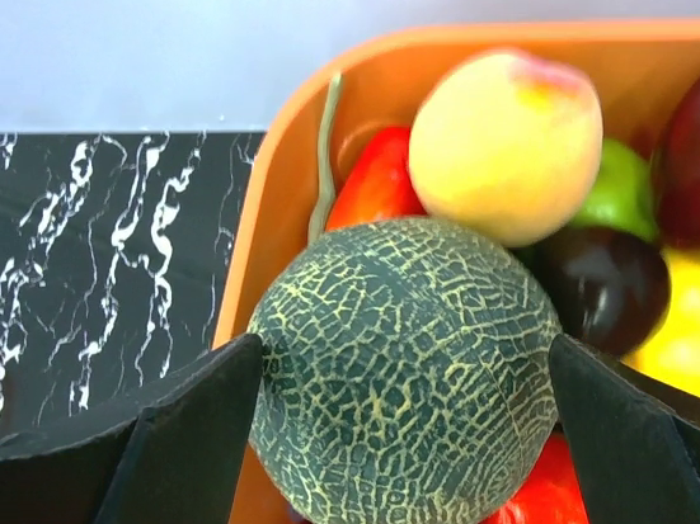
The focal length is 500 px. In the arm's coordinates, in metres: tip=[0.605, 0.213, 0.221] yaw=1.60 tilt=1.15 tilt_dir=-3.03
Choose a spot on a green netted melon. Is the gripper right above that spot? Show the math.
Green netted melon: pixel (404, 418)
Going straight down, the gripper lands at: (405, 347)
Offset right in the image: about 0.001 m
Offset up in the image: about -0.021 m
Image right, in the arm's axes = (cos(yaw), sin(yaw)) = (cos(1.60), sin(1.60)) = (-0.029, 1.000)
Image up, in the arm's axes = (-sin(yaw), cos(yaw)) = (-1.000, -0.029)
Move = offset right * image right + offset up * image up = 0.001 * (-0.029, 1.000) + (-0.021) * (-1.000, -0.029) = (0.021, 0.002) m
Goal = tip + move = (0.605, 0.213) + (0.021, 0.002) = (0.626, 0.215) m
Length of the move = sqrt(0.021^2 + 0.002^2) = 0.021 m
Lined up (within 0.02 m)? 0.021 >= 0.02, so no
